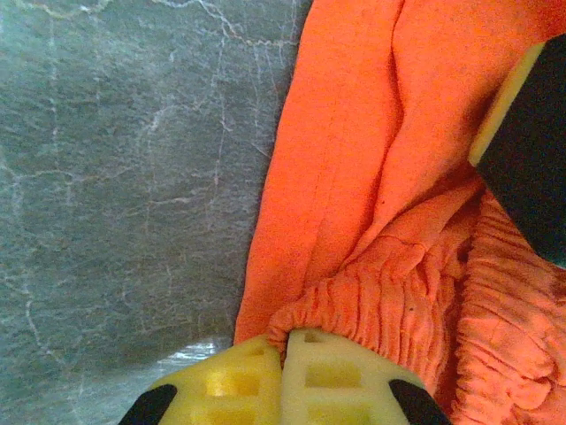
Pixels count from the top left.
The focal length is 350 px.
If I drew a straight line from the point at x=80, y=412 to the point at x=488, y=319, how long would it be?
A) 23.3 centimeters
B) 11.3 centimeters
B)
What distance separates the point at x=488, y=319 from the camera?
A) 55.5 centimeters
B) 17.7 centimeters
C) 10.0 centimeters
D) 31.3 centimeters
C)
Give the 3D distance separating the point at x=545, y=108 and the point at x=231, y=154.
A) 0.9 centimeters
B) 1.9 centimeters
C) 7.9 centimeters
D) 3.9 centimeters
C)
